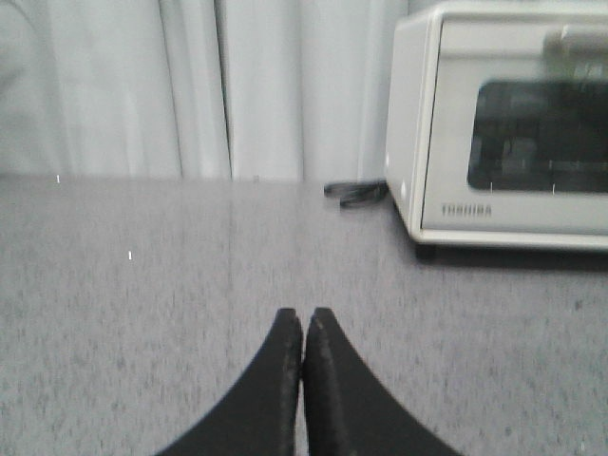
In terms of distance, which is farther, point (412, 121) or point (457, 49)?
point (412, 121)

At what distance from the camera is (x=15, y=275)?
15.35 inches

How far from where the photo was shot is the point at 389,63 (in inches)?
24.32

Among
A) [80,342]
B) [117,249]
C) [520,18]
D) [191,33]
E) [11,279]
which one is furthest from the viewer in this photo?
[191,33]

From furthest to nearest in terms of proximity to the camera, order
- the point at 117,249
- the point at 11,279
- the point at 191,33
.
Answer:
1. the point at 191,33
2. the point at 117,249
3. the point at 11,279

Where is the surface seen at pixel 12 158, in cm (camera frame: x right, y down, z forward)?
(-43.4, -7.5, 70.4)

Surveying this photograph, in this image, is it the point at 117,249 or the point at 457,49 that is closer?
the point at 457,49

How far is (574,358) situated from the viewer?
0.289 meters

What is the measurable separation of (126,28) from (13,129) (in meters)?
0.235

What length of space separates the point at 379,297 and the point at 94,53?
0.527 meters

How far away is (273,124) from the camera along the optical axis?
658 millimetres

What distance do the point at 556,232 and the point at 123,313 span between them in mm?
342

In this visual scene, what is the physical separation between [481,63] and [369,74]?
282 millimetres

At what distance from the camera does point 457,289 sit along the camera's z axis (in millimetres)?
372

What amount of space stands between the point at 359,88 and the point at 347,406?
1.980 ft

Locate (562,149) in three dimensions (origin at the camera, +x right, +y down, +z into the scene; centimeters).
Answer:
(20.0, -4.6, 36.7)

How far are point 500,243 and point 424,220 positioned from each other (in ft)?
0.201

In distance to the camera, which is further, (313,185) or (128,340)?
(313,185)

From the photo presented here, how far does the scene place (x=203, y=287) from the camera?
1.223ft

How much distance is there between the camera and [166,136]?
2.198 feet

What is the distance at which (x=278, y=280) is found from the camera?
0.385 metres

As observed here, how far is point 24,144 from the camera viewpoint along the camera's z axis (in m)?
0.697

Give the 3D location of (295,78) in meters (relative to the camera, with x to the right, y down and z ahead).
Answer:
(-0.012, -0.178, 0.638)
